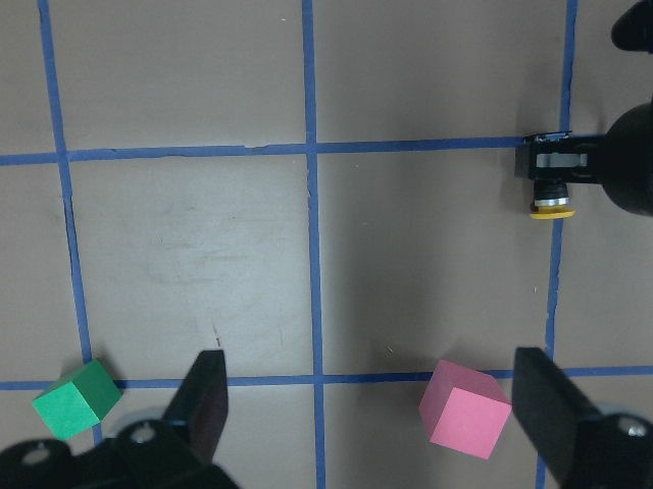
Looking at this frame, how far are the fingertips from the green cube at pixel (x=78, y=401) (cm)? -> 39.3 centimeters.
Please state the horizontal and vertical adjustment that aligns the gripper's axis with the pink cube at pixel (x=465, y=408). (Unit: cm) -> The alignment correction needed for the pink cube at pixel (x=465, y=408) in the end effector's frame is 10.2 centimeters right and 16.4 centimeters down.
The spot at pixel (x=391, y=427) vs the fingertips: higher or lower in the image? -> In the image, the spot at pixel (x=391, y=427) appears lower than the fingertips.
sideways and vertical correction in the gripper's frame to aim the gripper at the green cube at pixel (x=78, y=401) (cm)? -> The gripper should go 25.5 centimeters left and 16.5 centimeters down.
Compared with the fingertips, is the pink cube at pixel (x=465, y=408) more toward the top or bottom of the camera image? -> The pink cube at pixel (x=465, y=408) is nearer the bottom of the camera image than the fingertips.
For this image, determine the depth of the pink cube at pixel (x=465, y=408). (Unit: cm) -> That's 43.1 centimeters.
